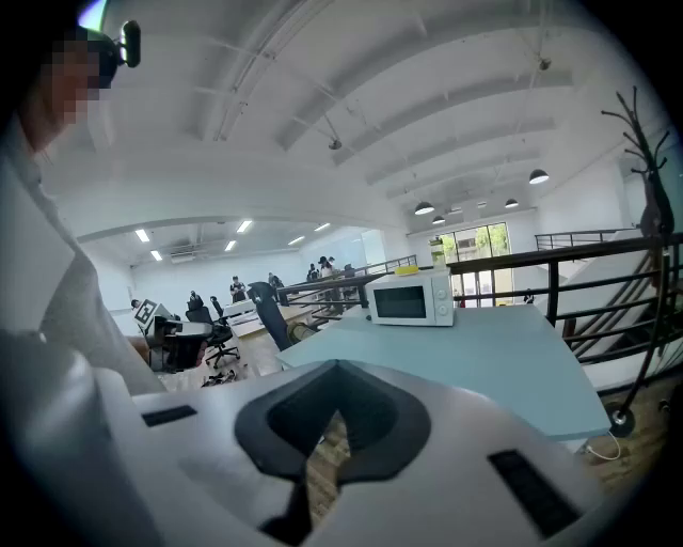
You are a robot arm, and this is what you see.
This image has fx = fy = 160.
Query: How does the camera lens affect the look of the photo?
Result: The wide fisheye lens bends straight lines and leaves the corners dark.
Query: Would you say point x=264, y=315 or the microwave located at x=411, y=300 is farther from the camera?
Result: point x=264, y=315
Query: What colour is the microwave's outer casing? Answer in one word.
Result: White
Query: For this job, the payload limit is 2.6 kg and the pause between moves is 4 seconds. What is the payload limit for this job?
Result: The payload limit is 2.6 kg.
Query: Does the camera see point x=287, y=186 from a shorter distance than point x=328, y=236? Yes or no?
Result: Yes
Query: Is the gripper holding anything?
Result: No, the gripper isn't holding anything.
